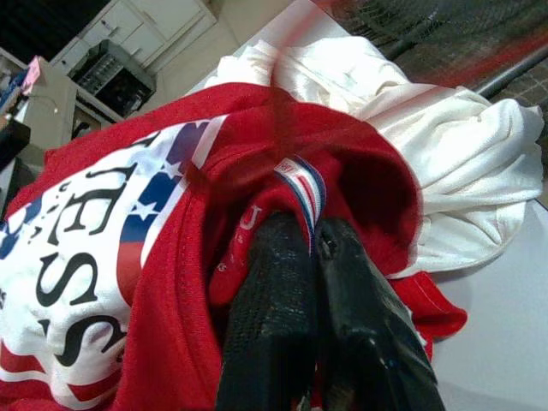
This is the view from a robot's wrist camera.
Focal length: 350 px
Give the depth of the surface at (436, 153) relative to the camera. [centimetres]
24.1 centimetres.

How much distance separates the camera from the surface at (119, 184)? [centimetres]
14.1 centimetres.

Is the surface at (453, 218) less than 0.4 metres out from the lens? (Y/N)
Y.

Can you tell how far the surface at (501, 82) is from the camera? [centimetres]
62.0 centimetres.

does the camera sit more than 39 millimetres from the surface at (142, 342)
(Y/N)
Y.

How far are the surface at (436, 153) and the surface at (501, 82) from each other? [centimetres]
51.7 centimetres.

